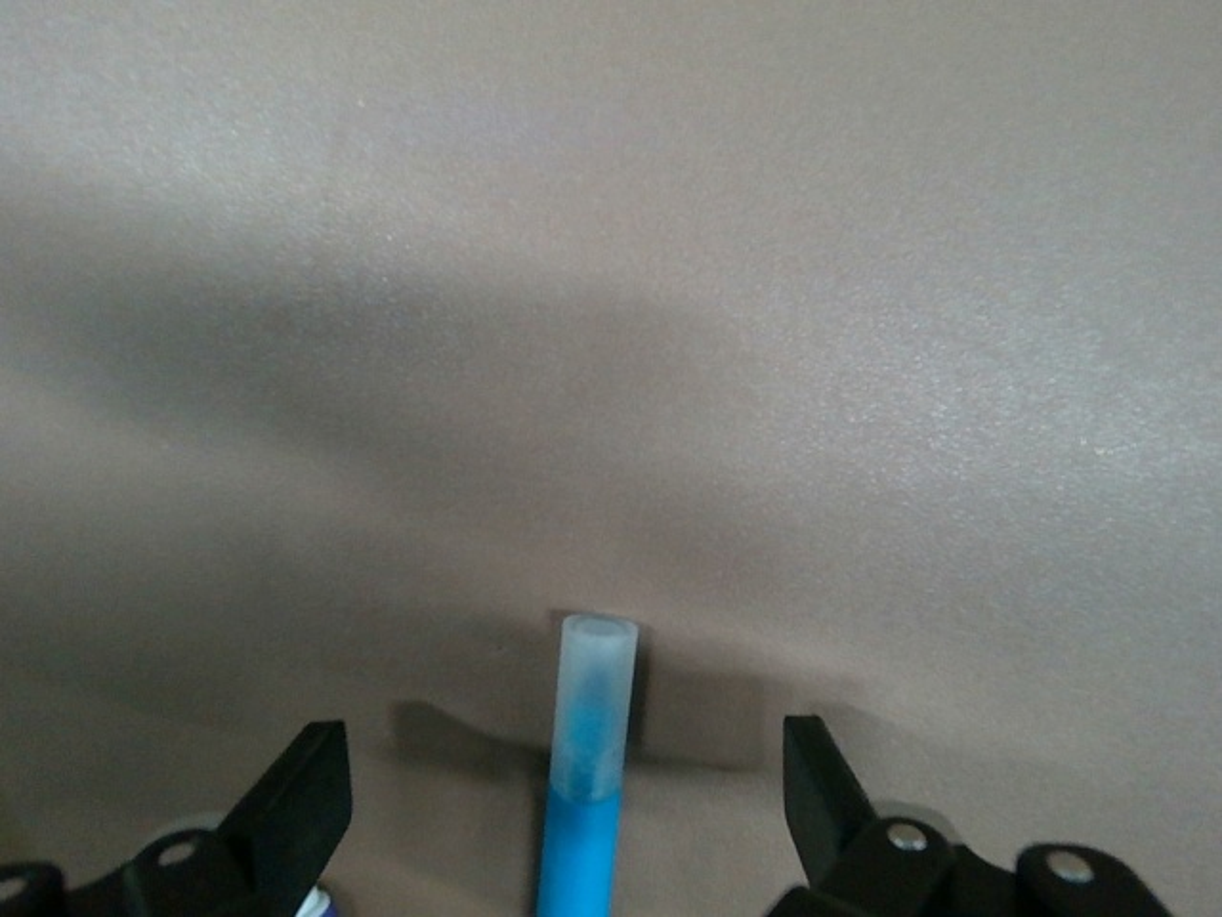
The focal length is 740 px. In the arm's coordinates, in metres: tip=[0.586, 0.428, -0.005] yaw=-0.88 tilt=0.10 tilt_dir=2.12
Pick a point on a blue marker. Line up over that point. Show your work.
Blue marker: pixel (596, 644)
Where the gripper would land: (566, 730)
Gap right in the picture ≈ 0.008 m
Gap up in the picture ≈ 0.024 m
Picture right, in the arm's axes = (cos(yaw), sin(yaw)) = (cos(-0.88), sin(-0.88)) = (0.637, -0.771)
Picture up, in the arm's axes = (-sin(yaw), cos(yaw)) = (0.771, 0.637)
Move = gap right × picture right + gap up × picture up = 0.008 × (0.637, -0.771) + 0.024 × (0.771, 0.637) = (0.024, 0.009) m
New position = tip + move = (0.586, 0.428) + (0.024, 0.009) = (0.610, 0.437) m
Distance to move = √(0.024² + 0.009²) = 0.026 m
Lined up already (within 0.02 m)? 0.026 ≥ 0.02, so no
